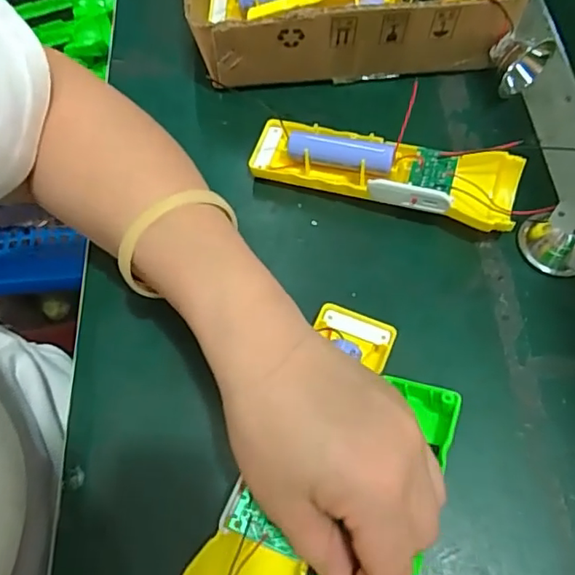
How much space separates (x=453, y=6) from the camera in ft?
1.12

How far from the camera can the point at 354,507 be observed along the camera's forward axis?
0.648 ft

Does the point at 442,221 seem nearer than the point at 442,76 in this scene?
Yes

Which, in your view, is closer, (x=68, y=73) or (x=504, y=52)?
(x=68, y=73)

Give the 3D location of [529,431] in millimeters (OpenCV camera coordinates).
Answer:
(126, 75, 287)

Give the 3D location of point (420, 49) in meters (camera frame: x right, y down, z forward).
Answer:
(0.090, -0.161, 0.373)

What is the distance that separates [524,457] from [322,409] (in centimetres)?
14.0

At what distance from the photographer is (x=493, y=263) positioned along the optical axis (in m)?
0.33

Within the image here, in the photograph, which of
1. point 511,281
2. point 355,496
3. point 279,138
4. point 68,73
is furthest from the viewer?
point 279,138

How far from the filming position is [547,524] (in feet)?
0.88

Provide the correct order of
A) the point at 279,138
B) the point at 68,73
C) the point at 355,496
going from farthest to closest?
the point at 279,138
the point at 68,73
the point at 355,496

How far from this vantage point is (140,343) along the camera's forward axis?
32.1cm

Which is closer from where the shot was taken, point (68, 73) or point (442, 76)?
point (68, 73)

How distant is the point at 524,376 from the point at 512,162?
0.420 ft

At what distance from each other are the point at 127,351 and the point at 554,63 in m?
0.35

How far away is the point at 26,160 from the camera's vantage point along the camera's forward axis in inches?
10.42

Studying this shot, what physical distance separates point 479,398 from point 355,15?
0.24 meters

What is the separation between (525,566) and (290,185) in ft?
0.81

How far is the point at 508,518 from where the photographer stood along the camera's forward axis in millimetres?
272

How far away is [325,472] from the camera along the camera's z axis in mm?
196

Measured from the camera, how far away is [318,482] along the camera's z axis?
19.8 centimetres

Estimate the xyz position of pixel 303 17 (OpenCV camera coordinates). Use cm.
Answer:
(1.0, -16.6, 33.8)

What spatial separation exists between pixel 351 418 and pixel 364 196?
0.17m
